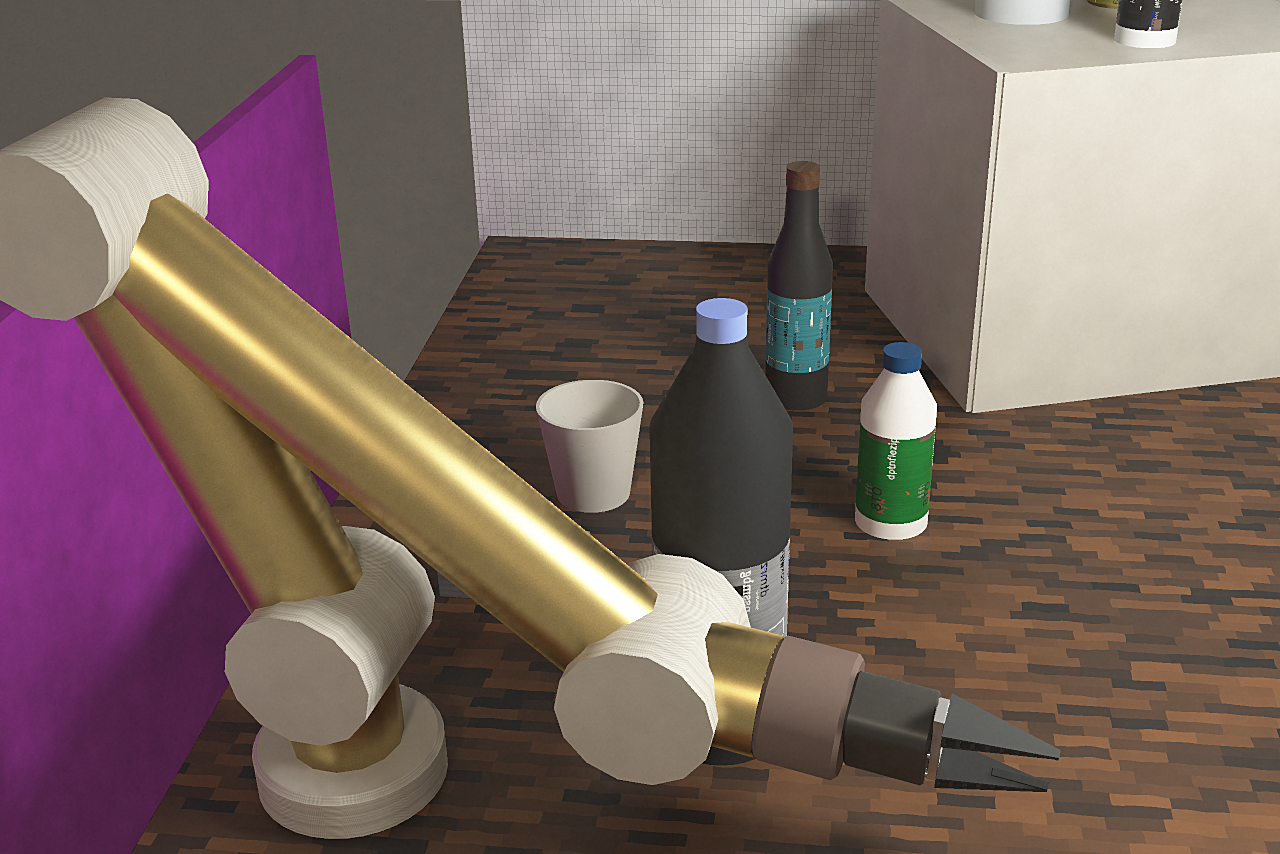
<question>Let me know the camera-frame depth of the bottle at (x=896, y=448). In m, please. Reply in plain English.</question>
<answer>Approximately 1.19 meters.</answer>
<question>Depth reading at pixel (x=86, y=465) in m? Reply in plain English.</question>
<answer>I'd say 1.27 meters.</answer>
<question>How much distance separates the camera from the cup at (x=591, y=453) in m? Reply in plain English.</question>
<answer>1.24 meters, roughly.</answer>
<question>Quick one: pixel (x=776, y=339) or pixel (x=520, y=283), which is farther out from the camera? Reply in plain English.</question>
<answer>Pixel (x=520, y=283) lies farther out.</answer>
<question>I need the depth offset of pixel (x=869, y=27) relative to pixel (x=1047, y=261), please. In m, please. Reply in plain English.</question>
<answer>Pixel (x=869, y=27) sits 0.31 meters further back.</answer>
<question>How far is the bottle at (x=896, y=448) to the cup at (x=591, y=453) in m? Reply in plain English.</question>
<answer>They're about 0.25 meters apart.</answer>
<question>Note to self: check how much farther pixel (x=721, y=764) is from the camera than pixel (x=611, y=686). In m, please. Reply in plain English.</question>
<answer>0.15 meters behind.</answer>
